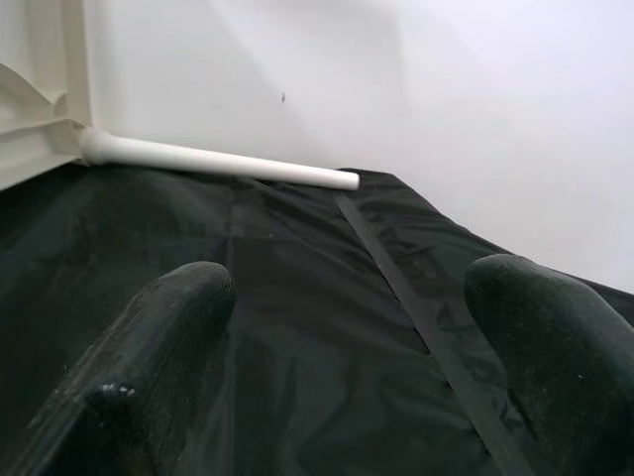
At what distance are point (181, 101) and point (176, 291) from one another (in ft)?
1.47

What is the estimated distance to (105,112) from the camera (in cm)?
44.6

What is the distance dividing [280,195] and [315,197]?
0.04m

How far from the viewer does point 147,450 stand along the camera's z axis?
2.44 inches

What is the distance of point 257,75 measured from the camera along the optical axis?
1.584 feet

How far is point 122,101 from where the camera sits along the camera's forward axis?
450 millimetres

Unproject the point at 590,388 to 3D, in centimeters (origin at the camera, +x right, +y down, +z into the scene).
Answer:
(4.3, 2.4, 6.3)

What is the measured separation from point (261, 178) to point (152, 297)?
15.11 inches

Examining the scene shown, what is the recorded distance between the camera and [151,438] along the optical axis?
0.202 feet

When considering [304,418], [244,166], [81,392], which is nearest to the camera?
[81,392]

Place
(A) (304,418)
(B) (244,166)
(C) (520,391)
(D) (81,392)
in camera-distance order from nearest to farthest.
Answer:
(D) (81,392), (C) (520,391), (A) (304,418), (B) (244,166)

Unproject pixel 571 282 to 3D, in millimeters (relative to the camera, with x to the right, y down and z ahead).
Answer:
(48, 9, 75)

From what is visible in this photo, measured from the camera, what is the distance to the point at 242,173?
444 mm

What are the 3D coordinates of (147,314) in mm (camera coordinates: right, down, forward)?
(-30, 14, 70)

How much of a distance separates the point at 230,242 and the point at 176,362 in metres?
0.24

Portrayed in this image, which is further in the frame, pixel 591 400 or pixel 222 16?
pixel 222 16

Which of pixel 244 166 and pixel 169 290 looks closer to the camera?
pixel 169 290

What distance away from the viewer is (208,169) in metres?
0.44

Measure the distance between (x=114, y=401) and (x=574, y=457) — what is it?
72mm

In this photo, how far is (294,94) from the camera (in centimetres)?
49.9

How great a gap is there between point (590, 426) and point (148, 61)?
0.50 meters

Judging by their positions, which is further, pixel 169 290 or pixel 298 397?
pixel 298 397

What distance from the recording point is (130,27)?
42.8cm
